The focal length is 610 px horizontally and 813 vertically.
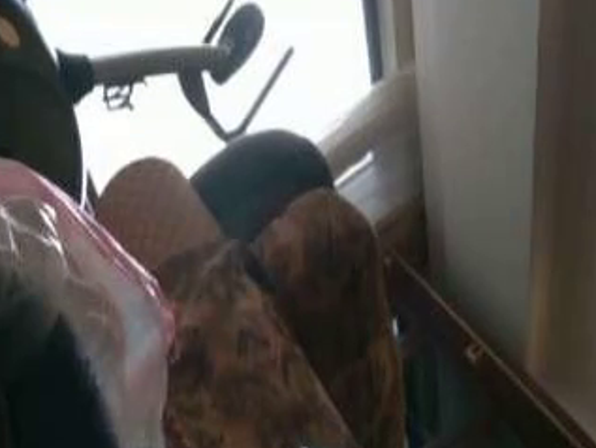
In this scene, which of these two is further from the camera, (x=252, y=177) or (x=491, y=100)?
(x=491, y=100)

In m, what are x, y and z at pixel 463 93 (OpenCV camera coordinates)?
(0.767, -0.465, 3.129)

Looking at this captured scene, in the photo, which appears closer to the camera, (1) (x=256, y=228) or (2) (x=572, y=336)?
(1) (x=256, y=228)

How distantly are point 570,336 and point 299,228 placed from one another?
261.2 centimetres

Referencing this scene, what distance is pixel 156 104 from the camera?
3087mm

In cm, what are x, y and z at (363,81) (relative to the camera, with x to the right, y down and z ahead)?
(36.6, -63.3, 381.0)

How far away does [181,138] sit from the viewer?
10.641 feet

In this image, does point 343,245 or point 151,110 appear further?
point 151,110

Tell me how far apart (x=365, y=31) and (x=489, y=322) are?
4.658ft

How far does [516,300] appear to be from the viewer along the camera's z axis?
3.277m

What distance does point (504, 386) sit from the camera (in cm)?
303.2

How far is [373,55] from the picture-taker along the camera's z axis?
3.770 metres

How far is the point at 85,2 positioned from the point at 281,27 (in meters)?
1.041

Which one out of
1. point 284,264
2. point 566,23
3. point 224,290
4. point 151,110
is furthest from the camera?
point 151,110

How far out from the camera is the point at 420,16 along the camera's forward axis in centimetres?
325.1

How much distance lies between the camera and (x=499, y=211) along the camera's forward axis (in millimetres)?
3165

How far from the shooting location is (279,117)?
11.330 feet

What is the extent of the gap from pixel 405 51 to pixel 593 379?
5.261ft

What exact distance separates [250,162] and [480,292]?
2644 millimetres

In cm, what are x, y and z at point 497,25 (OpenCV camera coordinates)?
(80.5, -61.4, 275.2)

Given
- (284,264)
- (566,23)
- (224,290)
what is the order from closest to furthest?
1. (224,290)
2. (284,264)
3. (566,23)

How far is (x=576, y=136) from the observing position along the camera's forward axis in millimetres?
2856

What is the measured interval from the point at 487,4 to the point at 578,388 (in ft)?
5.298
